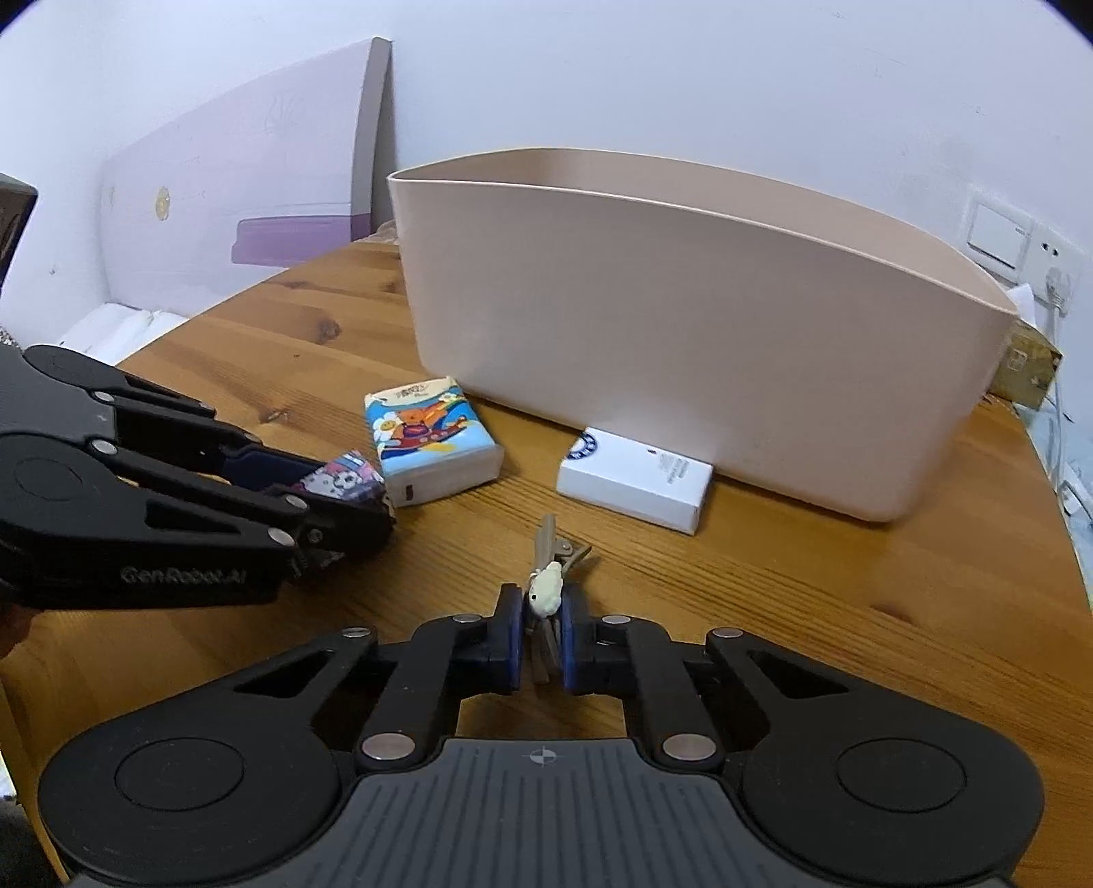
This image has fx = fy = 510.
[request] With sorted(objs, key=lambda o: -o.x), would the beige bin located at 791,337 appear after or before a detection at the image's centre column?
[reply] before
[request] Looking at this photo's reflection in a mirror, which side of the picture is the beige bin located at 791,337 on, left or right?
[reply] left
